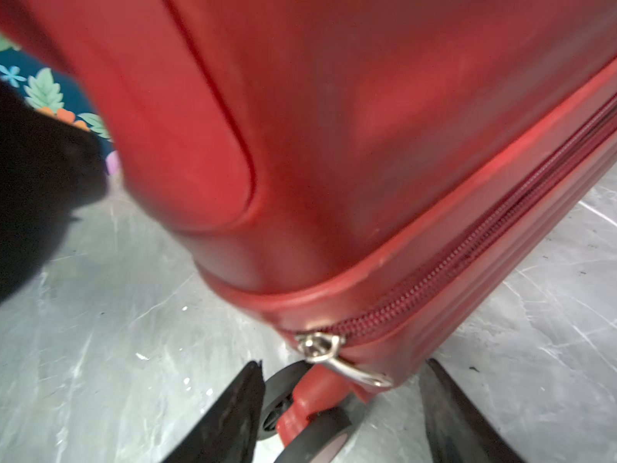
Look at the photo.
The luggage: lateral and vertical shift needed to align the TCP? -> Correction is 0.005 meters right and 0.077 meters up.
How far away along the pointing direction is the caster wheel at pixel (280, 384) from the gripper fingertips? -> It's 0.035 meters.
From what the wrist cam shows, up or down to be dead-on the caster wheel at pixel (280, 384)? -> Shift down.
